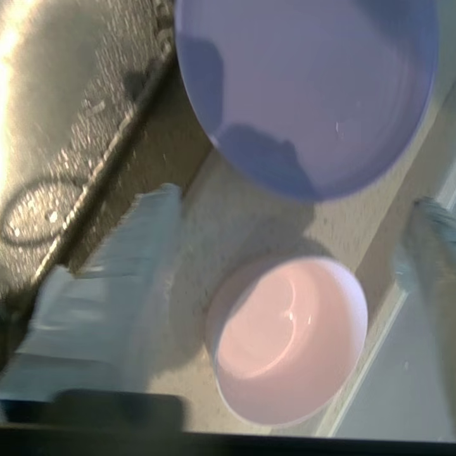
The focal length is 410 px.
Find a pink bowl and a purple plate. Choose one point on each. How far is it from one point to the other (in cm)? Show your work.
Pink bowl: at (287, 339), depth ≈ 32.8 cm
Purple plate: at (311, 88), depth ≈ 28.5 cm
Difference in the image plane ≈ 18.7 cm
Depth difference = 32.8 - 28.5 = 4.3 cm
Total distance = √(difference in the image plane² + depth difference²) = √(18.7² + 4.3²) = 19.2 cm
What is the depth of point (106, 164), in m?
0.445
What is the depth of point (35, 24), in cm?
39.3
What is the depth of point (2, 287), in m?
0.415
